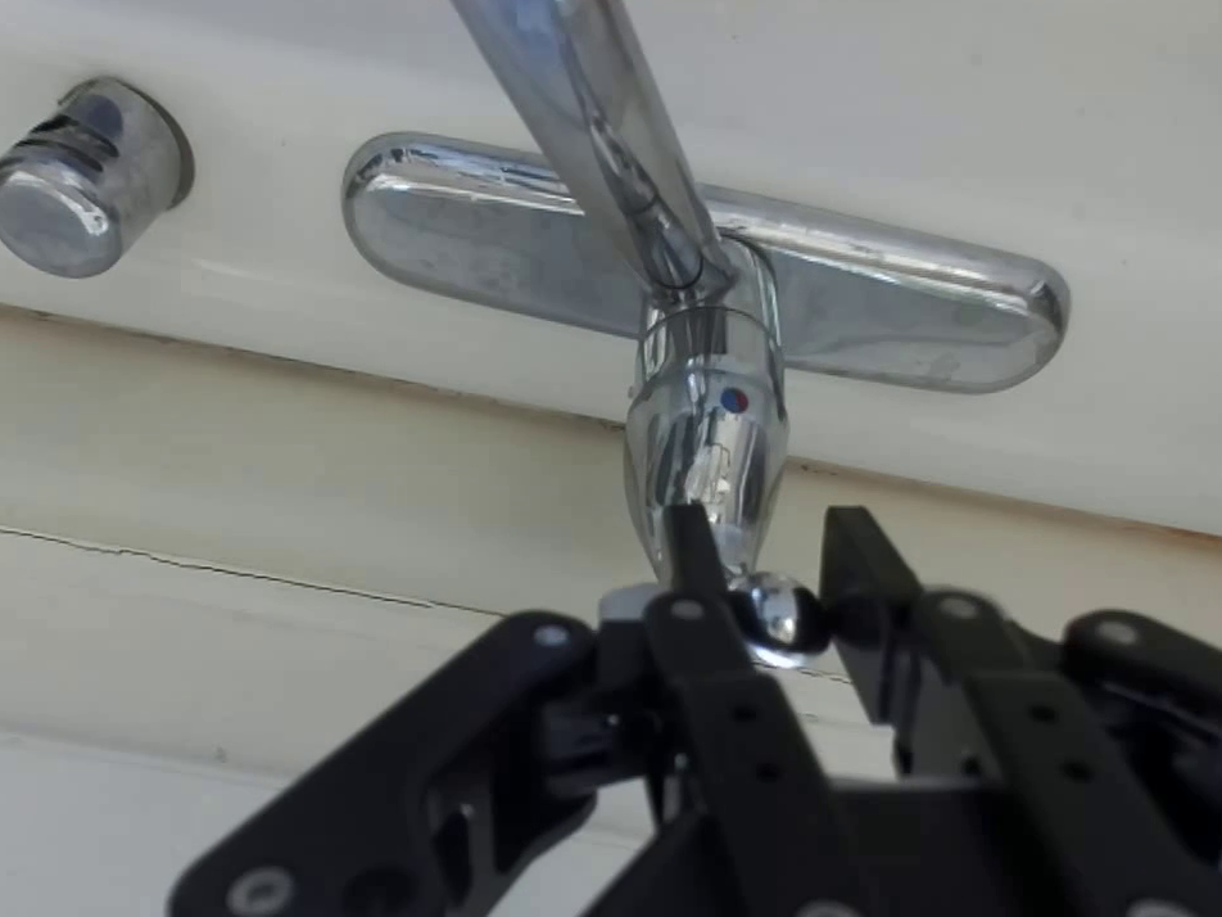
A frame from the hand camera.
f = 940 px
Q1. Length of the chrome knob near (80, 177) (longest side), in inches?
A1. 2.7 in

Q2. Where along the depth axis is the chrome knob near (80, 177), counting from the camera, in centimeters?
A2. 28.3 cm

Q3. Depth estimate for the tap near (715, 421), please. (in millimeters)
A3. 250 mm

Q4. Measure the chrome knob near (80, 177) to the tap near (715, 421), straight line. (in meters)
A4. 0.204 m

